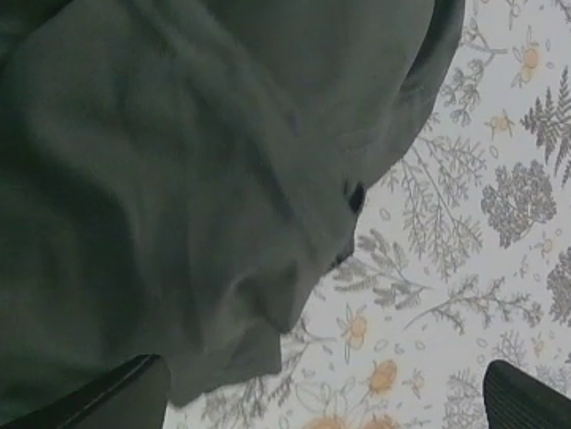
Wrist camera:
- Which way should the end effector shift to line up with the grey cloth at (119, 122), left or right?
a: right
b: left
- b
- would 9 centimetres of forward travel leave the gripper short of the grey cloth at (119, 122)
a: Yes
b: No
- b
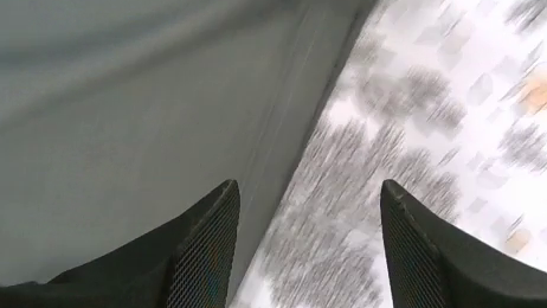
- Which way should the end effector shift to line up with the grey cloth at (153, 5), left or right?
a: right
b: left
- b
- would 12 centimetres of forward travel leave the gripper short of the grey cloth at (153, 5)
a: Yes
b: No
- b
